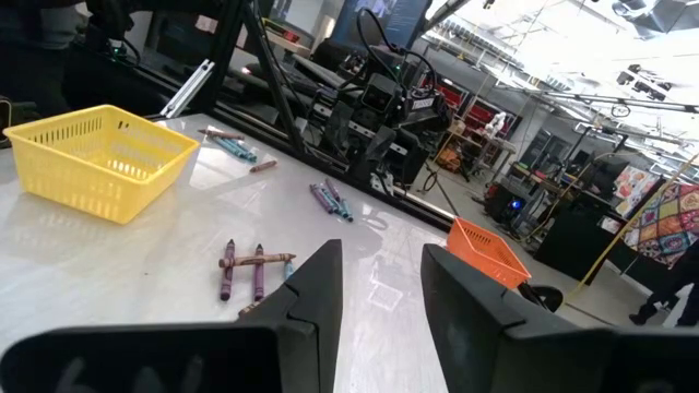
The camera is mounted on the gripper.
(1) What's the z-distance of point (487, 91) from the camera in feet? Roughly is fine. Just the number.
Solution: 13
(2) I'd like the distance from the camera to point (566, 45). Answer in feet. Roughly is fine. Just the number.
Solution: 12
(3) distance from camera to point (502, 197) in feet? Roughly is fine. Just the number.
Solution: 11
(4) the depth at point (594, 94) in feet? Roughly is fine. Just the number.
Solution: 12
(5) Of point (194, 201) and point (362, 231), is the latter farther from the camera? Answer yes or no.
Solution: yes
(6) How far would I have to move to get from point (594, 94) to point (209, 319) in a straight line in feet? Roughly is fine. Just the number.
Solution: 15
